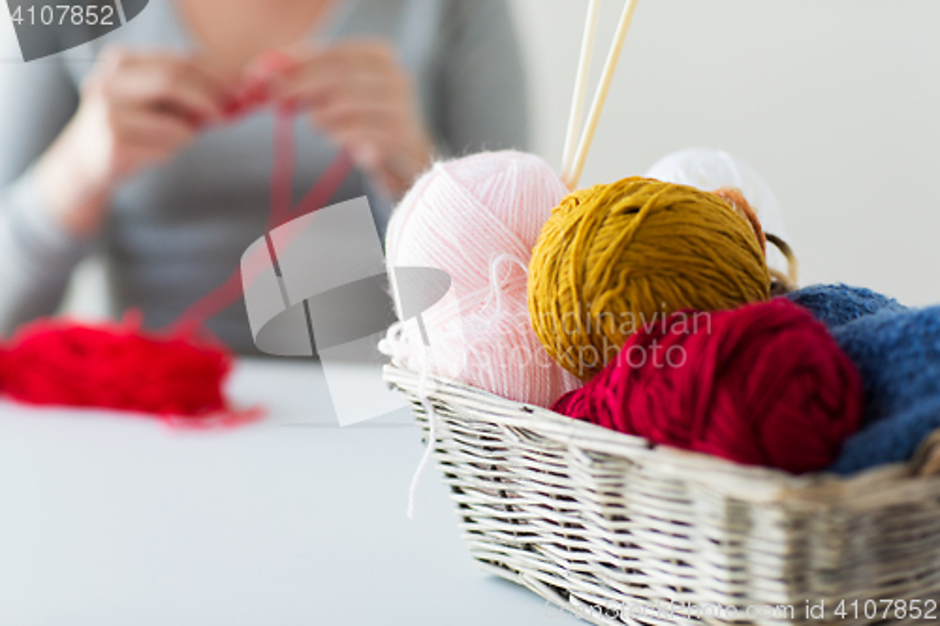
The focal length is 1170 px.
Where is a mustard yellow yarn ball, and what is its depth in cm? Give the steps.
Pixel: (636, 266)
Edges: (529, 303), (752, 228)
Apparent span = sqrt((752 - 529)**2 + (303 - 228)**2) = 235 px
Actual span ~ 8.6 cm
Distance = focal length * actual span / apparent span = 1170 * 8.6 / 235 = 42.8 cm
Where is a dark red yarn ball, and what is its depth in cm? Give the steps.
Pixel: (732, 386)
Edges: (563, 397), (860, 393)
Apparent span = sqrt((860 - 563)**2 + (397 - 393)**2) = 297 px
Actual span ~ 9.3 cm
Distance = focal length * actual span / apparent span = 1170 * 9.3 / 297 = 36.6 cm
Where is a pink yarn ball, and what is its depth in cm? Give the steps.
Pixel: (482, 273)
Edges: (470, 156), (487, 390)
Apparent span = sqrt((487 - 470)**2 + (390 - 156)**2) = 235 px
Actual span ~ 9.7 cm
Distance = focal length * actual span / apparent span = 1170 * 9.7 / 235 = 48.3 cm
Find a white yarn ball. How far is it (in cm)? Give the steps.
Pixel: (726, 175)
Edges: (673, 153), (786, 235)
Apparent span = sqrt((786 - 673)**2 + (235 - 153)**2) = 140 px
Actual span ~ 6.9 cm
Distance = focal length * actual span / apparent span = 1170 * 6.9 / 140 = 57.7 cm
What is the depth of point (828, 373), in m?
0.365
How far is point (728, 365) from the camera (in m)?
0.371
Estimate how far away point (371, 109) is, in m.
0.817
